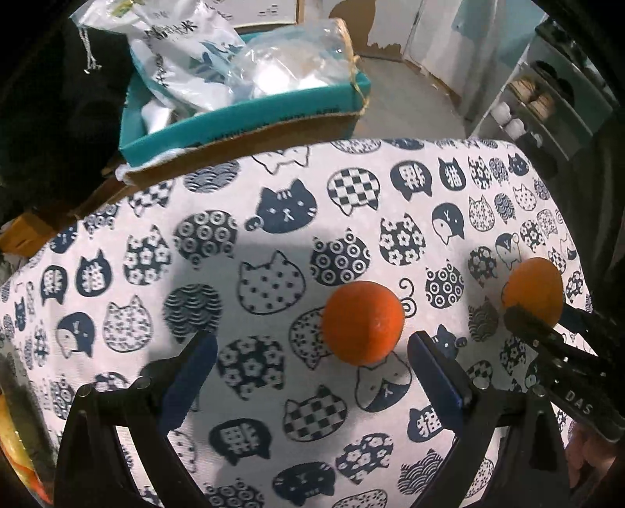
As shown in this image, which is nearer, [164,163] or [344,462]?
[344,462]

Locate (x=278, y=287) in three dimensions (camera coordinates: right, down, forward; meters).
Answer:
(-0.020, 0.014, 0.146)

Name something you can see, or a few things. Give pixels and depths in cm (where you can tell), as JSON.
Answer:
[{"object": "small tangerine", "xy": [363, 322], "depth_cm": 11.0}, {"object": "teal cardboard box", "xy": [242, 116], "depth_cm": 23.6}, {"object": "fruit bowl", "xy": [16, 450]}]

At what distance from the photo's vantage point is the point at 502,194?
0.196 m

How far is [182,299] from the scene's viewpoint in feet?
0.436

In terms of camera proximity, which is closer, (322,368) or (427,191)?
(322,368)

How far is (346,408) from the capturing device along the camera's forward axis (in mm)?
129

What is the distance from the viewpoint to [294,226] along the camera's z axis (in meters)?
0.155

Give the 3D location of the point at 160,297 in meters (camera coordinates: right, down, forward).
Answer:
(-0.095, 0.021, 0.129)

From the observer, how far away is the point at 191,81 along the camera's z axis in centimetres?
23.0

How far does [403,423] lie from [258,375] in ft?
0.338

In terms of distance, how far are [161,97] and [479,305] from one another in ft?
1.489

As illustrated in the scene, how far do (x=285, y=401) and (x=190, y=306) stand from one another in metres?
0.081

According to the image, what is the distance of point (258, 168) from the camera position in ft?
0.497

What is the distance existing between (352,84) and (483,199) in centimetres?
22.2

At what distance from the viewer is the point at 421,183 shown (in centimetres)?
17.2

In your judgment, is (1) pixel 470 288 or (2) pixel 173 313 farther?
(1) pixel 470 288

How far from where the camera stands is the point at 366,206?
0.165 meters
